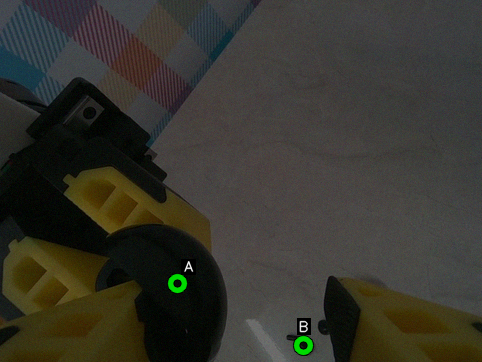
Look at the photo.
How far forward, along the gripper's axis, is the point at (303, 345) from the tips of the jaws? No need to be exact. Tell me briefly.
16 centimeters more.
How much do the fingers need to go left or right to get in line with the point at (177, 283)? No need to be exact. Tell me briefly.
For the point at (177, 283): 2 centimeters left.
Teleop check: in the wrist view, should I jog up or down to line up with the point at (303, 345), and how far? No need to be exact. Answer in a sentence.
Moving 26 centimeters down aligns it.
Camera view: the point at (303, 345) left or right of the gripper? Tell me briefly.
Confirmed: right.
